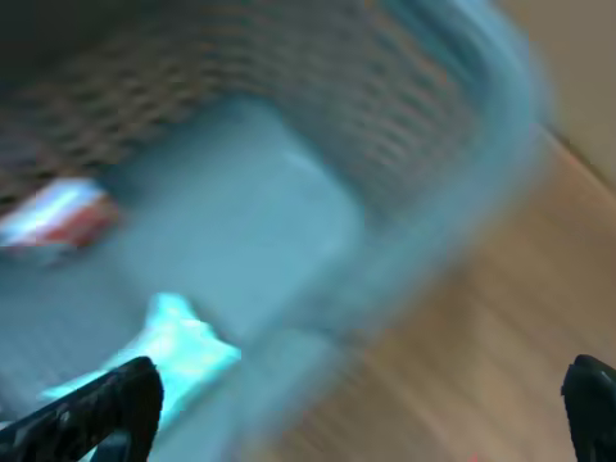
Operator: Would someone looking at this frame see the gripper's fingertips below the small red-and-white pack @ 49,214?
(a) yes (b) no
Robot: (a) yes
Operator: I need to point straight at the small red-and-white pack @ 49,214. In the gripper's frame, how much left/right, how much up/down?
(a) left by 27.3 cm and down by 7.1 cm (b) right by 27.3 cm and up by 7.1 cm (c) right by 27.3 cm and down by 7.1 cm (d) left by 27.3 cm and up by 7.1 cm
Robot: (a) left by 27.3 cm and down by 7.1 cm
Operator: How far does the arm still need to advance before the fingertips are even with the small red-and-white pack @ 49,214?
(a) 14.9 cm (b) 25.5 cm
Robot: (b) 25.5 cm
